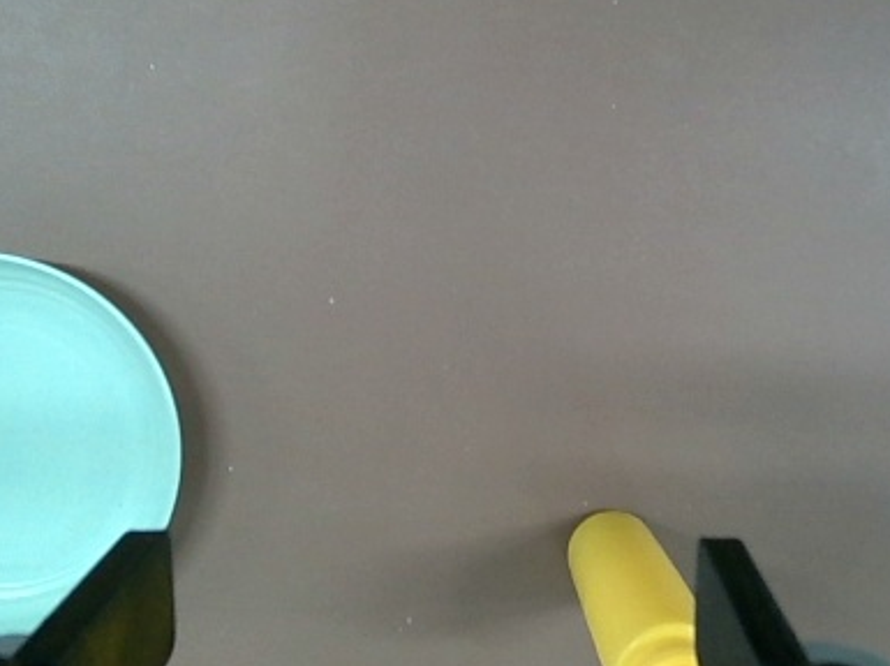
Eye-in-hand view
Should the TCP slide left or right to align with the yellow squeeze bottle at <636, 597>? right
Would a 30 cm advance of the TCP along its approach vector fall short of the yellow squeeze bottle at <636, 597>? (Y/N) N
